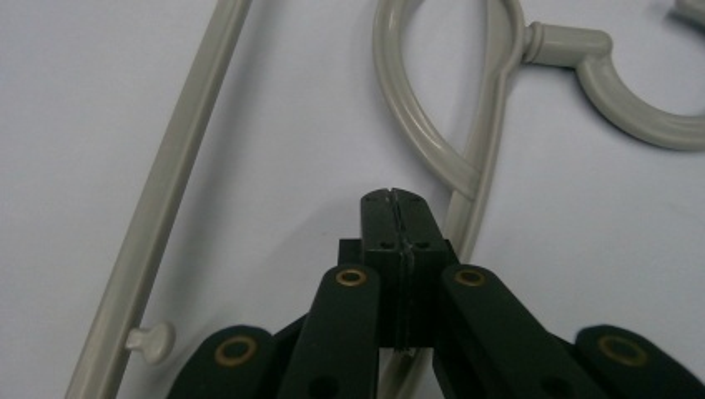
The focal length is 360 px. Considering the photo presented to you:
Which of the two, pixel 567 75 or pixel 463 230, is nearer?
pixel 463 230

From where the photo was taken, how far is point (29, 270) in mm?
115

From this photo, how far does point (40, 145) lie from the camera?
13.1 cm

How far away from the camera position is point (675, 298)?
10.2 cm

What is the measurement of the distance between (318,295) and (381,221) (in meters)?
0.03

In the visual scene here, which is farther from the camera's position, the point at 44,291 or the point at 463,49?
the point at 463,49

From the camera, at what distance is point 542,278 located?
0.10 meters

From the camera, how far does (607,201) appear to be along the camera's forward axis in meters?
0.11

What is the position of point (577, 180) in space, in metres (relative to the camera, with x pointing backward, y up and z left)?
(-0.115, 0.006, -0.072)

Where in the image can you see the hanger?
(433, 150)

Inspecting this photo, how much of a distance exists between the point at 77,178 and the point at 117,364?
0.08m

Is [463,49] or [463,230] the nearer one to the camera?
[463,230]

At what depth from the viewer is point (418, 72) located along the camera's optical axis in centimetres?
13.2

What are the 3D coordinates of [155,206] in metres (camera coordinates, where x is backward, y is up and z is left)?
(-0.088, -0.002, 0.049)

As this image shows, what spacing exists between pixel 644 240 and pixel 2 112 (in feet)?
0.74

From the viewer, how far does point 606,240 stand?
0.11 meters

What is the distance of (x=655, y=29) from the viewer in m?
0.13

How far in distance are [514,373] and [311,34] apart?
0.13 metres
